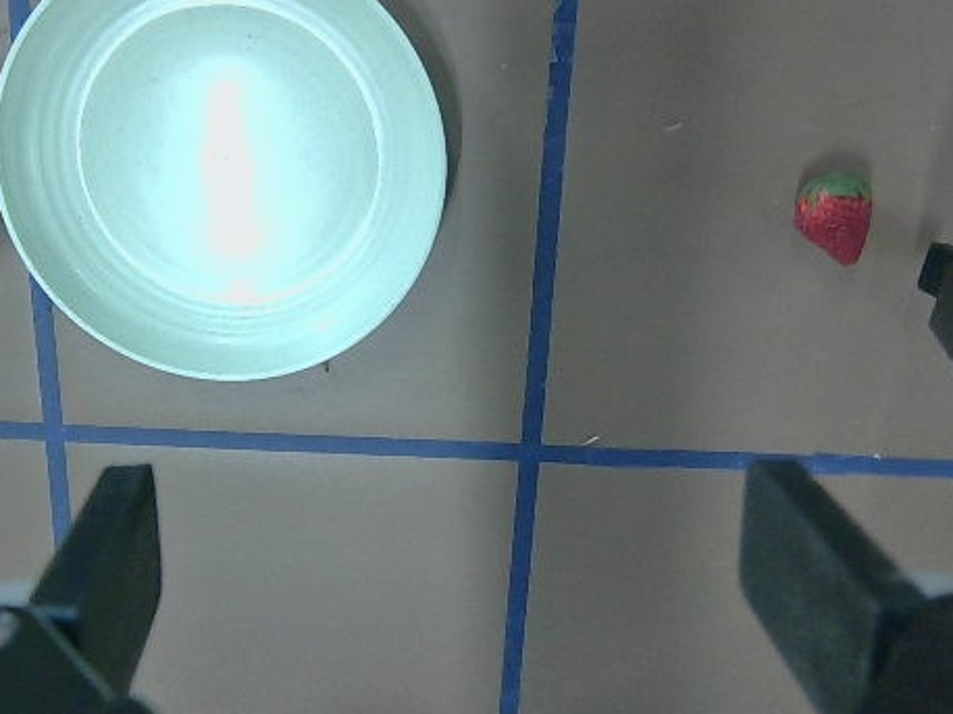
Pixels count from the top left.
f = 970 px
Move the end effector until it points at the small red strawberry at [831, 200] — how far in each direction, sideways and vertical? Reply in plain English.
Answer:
Translate 17.3 cm to the right and 0.4 cm up.
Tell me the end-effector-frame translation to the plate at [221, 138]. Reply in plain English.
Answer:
The fingertips need to go 8.8 cm to the left, 2.8 cm up and 28.5 cm forward.
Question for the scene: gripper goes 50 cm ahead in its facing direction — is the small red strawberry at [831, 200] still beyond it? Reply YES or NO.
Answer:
NO.
